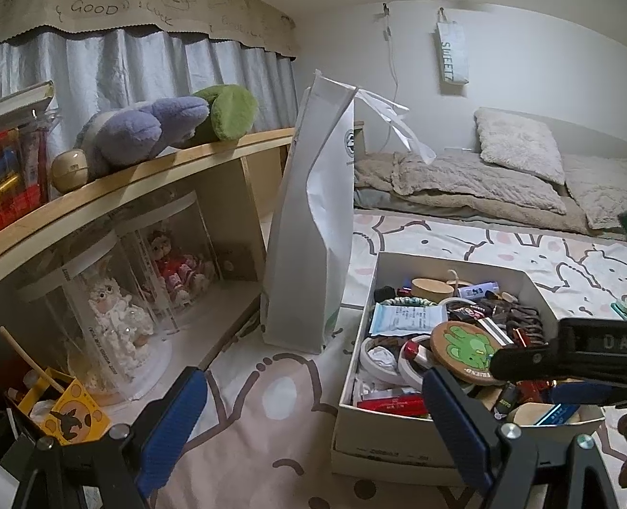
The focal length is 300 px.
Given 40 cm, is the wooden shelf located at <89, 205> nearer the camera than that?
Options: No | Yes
Yes
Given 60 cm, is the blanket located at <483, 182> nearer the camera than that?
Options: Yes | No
No
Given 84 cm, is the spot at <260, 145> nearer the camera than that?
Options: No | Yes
Yes
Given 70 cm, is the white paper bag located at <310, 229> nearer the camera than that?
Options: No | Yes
Yes
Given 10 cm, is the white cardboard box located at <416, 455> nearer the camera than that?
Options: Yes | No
No
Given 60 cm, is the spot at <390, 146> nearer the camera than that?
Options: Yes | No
No
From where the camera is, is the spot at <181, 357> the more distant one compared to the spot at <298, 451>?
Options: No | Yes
Yes
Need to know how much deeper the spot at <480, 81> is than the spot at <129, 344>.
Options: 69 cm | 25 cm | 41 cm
69 cm
